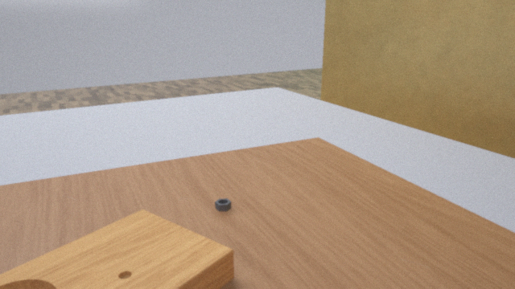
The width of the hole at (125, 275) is 0.8 centimetres.
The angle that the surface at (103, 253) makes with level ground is 0°.
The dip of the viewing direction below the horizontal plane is 18°.
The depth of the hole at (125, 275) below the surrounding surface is 0.3 centimetres.
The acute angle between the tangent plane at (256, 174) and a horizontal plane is 0°.
